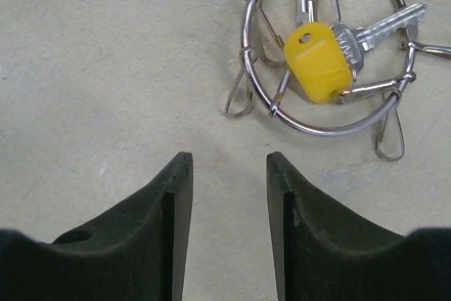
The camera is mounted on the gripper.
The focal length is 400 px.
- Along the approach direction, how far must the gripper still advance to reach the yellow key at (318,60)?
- Close to 0.044 m.
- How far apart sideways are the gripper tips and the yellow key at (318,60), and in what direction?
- Should be 0.038 m right.
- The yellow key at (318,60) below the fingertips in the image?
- No.
